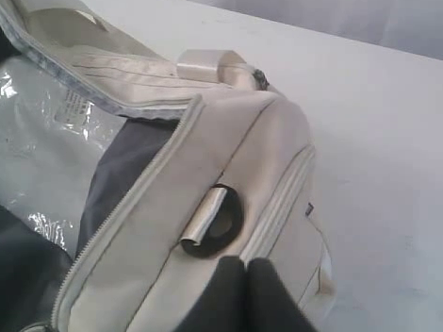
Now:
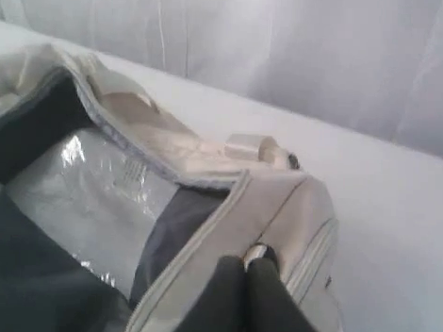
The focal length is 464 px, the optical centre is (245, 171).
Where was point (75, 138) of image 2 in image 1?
[7, 67]
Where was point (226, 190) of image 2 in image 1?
[176, 122]
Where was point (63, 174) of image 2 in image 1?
out of view
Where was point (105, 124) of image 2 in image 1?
[29, 50]
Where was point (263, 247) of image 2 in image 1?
[223, 189]
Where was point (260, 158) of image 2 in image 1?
[220, 78]
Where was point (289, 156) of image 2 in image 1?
[255, 72]
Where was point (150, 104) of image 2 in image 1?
[94, 20]
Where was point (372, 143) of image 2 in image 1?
[355, 50]
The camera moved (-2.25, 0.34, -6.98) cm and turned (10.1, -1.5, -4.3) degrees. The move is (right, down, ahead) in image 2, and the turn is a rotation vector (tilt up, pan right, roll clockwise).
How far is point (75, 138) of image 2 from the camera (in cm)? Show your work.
In image 1: (7, 67)
Lens distortion: small
Corrected for the turn = (7, 67) rotated by (-10.1, 1.5, 4.3) degrees = (33, 135)
Shift in x = 33 - 75 = -42 px
Pixels from centre = 33 - 245 = -212 px
Depth = (focal length × move right - pixels from centre × move ahead) / shift = (464 × (-2.25) - (-212) × (-6.98)) / (-42) = (-1044 - 1479.76) / (-42) = -2523.76 / (-42) = 60.1 cm
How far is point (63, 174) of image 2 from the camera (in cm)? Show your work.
In image 1: out of view, so can't triangulate
Depth by eye ≈ 57.1 cm
